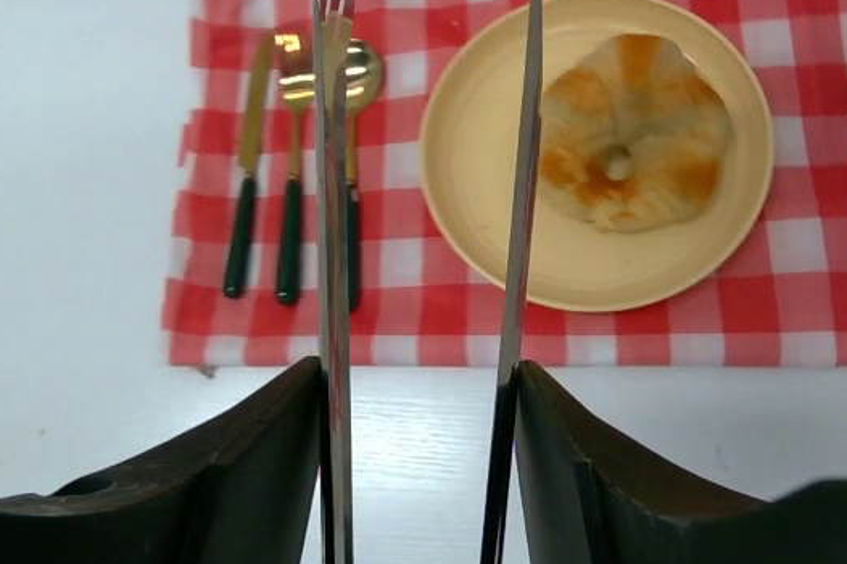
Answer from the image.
Which way, left or right, should the bread at pixel (x=638, y=129) be pushed, as seen from the camera, to bring it to the middle of the picture?
(A) left
(B) right
A
Is more or less of the bread at pixel (x=638, y=129) found on the photo's right half than on its left half?
(A) less
(B) more
B
Panning which way, left or right, would bring the red checked cloth at pixel (x=834, y=282) through the centre of the view before it exits?
(A) right
(B) left
A
